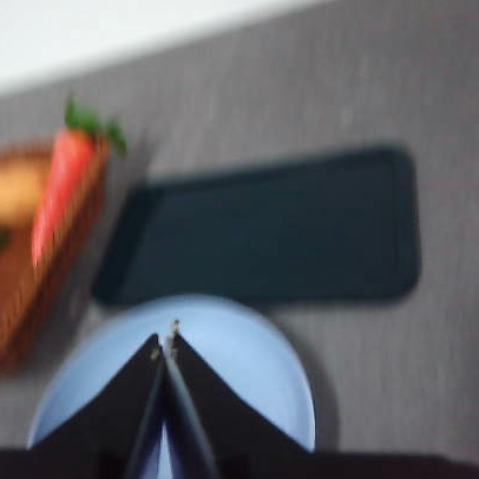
> For the next grasp on the dark rectangular tray at <274, 229>, shift left or shift right?
Right!
> How far ahead of the fingertips is the dark rectangular tray at <274, 229>, measured along the gripper's pointing direction in inches? Round it.
12 inches along the approach axis.
